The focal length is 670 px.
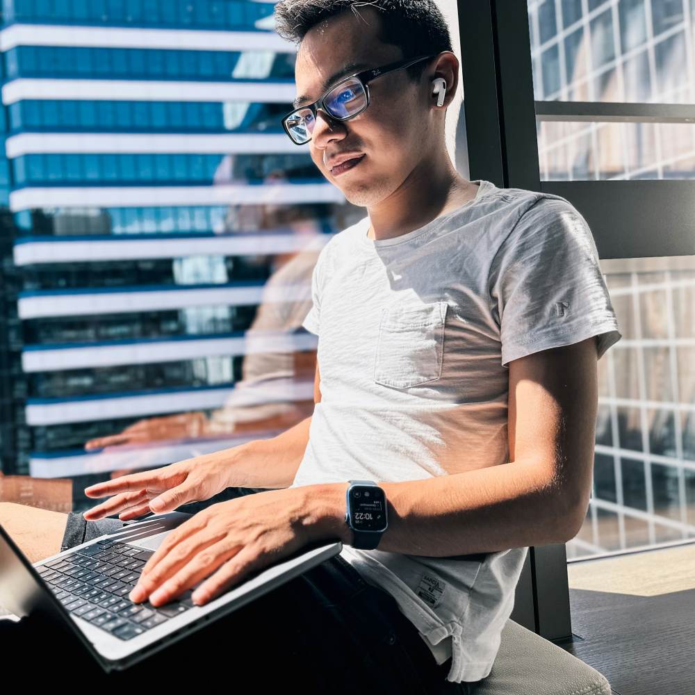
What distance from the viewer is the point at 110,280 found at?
8.09 ft

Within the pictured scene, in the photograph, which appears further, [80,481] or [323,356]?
[80,481]

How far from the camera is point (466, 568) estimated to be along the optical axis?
856 millimetres

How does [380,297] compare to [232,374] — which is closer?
[380,297]

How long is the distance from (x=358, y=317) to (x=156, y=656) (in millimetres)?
588

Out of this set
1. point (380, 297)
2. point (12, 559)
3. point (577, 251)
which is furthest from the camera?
point (380, 297)

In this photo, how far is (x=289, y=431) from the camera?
1264 millimetres

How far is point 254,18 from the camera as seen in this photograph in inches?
99.5

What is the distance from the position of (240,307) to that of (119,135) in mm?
766

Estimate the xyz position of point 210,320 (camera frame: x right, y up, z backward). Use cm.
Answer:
(-52, 10, -256)

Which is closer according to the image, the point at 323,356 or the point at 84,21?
the point at 323,356

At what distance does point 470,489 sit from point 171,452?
1.88m

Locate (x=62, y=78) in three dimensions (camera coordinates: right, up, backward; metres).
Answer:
(-1.02, 0.96, -2.41)

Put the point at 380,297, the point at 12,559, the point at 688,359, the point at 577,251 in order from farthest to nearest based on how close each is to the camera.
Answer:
the point at 688,359 > the point at 380,297 > the point at 577,251 > the point at 12,559

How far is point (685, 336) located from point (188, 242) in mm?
2970

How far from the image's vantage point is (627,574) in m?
1.81

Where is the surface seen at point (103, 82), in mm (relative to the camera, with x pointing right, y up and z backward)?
(-897, 976, -2473)

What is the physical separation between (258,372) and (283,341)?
0.17 meters

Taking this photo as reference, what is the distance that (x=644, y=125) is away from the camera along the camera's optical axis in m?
3.20

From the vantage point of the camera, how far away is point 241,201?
2.60 metres

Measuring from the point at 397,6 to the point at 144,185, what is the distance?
5.36 feet

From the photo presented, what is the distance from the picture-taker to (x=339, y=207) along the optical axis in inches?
100.0

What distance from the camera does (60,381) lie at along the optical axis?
2404 millimetres
